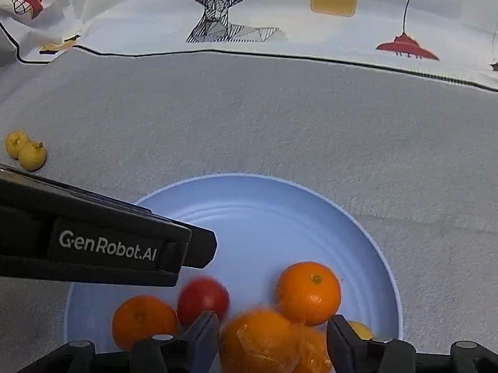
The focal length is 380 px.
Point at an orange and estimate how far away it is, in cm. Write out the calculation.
Position in the image: (309, 292)
Edges: (276, 293), (341, 293)
Size in pixels = 341 - 276 = 65 px
Actual size ≈ 3.7 cm
Distance from the camera = focal length × actual size / size in pixels = 380 × 3.7 / 65 = 21.6 cm
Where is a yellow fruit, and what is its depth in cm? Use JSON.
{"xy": [16, 139], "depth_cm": 29.3}
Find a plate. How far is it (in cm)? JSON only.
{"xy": [270, 223], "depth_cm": 26.1}
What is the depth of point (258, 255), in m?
0.25
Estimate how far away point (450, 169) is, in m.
0.30
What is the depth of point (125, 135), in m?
0.32
